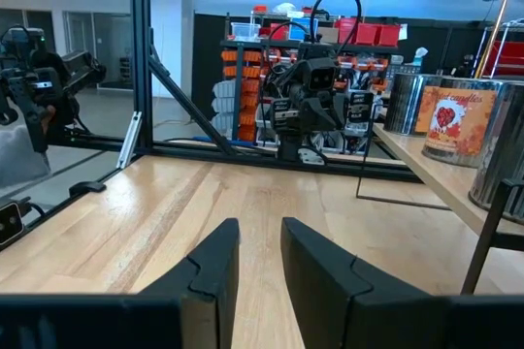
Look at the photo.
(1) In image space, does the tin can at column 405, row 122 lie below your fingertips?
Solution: no
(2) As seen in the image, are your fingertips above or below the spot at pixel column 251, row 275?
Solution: above
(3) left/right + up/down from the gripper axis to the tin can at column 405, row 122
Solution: 25.5 cm right, 3.4 cm down
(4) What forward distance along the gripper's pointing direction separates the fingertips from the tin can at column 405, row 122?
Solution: 36.9 cm
